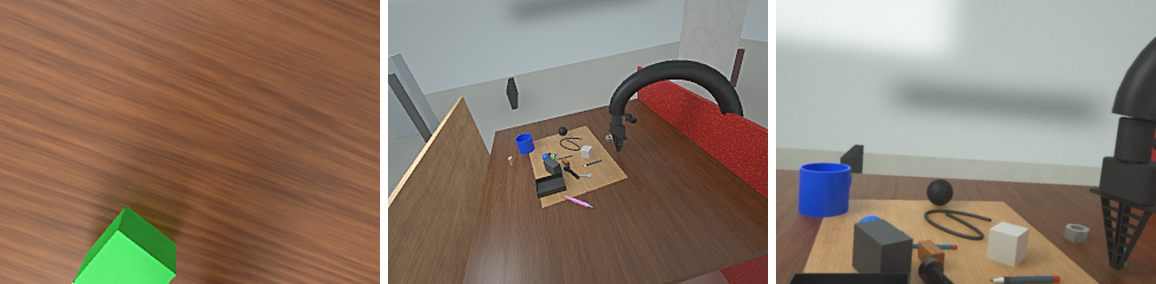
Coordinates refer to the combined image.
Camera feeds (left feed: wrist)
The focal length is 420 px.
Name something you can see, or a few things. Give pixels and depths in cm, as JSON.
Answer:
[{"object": "cube", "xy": [127, 266], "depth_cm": 11.9}]

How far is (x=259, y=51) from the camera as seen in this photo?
0.427ft

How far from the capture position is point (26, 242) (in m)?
0.139

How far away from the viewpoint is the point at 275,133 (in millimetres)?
135

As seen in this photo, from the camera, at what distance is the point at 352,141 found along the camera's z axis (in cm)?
13.6

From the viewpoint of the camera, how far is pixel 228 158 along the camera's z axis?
136 mm

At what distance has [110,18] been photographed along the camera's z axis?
127 millimetres

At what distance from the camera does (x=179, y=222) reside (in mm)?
139
